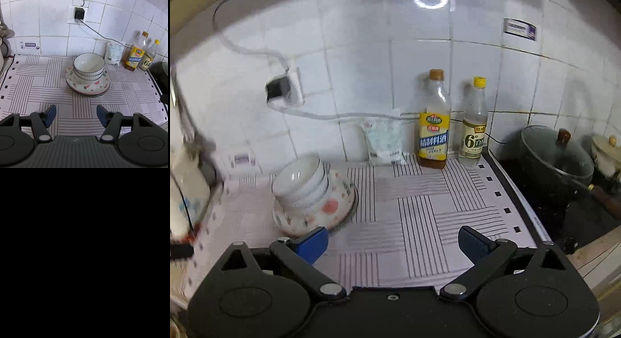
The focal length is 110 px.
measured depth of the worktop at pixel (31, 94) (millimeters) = 365
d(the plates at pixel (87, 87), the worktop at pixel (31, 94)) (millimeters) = 221
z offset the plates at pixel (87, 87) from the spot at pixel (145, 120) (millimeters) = 346
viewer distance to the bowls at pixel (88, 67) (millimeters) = 398
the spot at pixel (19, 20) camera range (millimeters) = 395
